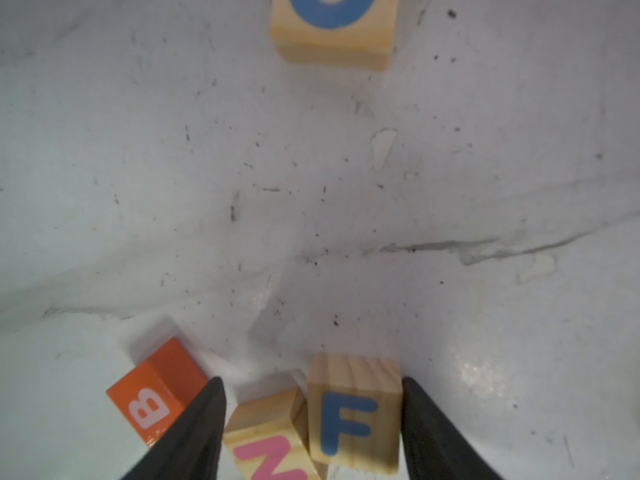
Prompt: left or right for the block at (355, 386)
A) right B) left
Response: A) right

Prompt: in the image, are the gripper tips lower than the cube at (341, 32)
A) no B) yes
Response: B) yes

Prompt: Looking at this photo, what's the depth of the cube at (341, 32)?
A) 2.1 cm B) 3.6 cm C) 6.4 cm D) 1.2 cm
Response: C) 6.4 cm

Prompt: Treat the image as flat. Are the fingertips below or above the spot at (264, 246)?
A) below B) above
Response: A) below

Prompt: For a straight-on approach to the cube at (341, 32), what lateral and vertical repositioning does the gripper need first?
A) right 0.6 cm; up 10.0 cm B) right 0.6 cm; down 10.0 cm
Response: A) right 0.6 cm; up 10.0 cm

